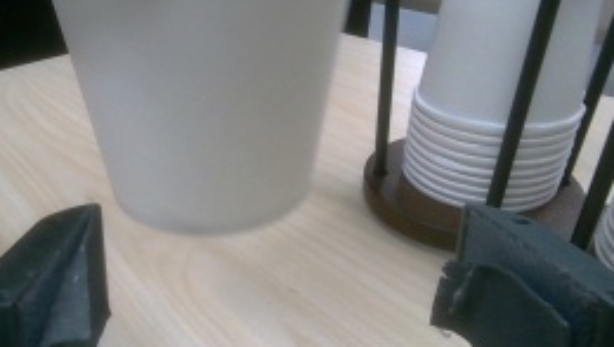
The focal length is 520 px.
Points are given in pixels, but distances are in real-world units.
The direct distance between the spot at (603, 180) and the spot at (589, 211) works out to 0.5 inches.
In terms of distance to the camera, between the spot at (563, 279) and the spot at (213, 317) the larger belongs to the spot at (213, 317).
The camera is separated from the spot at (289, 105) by 4.3 inches.
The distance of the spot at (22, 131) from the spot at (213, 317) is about 9.8 inches.
